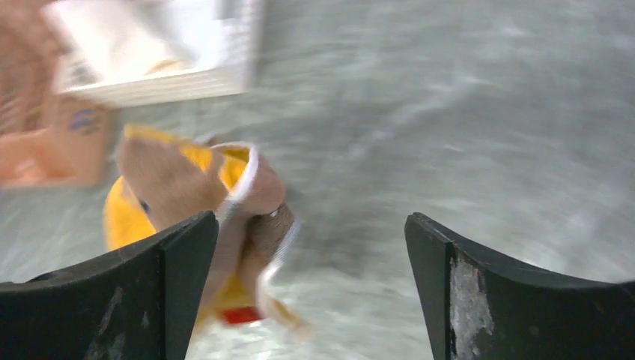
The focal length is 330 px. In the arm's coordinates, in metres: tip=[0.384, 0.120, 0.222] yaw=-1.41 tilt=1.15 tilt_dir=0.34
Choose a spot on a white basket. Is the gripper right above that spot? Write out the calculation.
White basket: at (221, 80)
Spot straight below the gripper: (393, 242)
Offset right in the image ≈ -0.197 m
Offset up in the image ≈ 0.201 m
Image right, in the arm's axes = (cos(yaw), sin(yaw)) = (cos(-1.41), sin(-1.41)) = (0.160, -0.987)
Image up, in the arm's axes = (-sin(yaw), cos(yaw)) = (0.987, 0.160)
Move = offset right × image right + offset up × image up = -0.197 × (0.160, -0.987) + 0.201 × (0.987, 0.160) = (0.167, 0.227) m
New position = tip + move = (0.384, 0.120) + (0.167, 0.227) = (0.551, 0.347) m
Length of the move = √(0.167² + 0.227²) = 0.282 m
Lined up (within 0.02 m)? 0.282 ≥ 0.02, so no
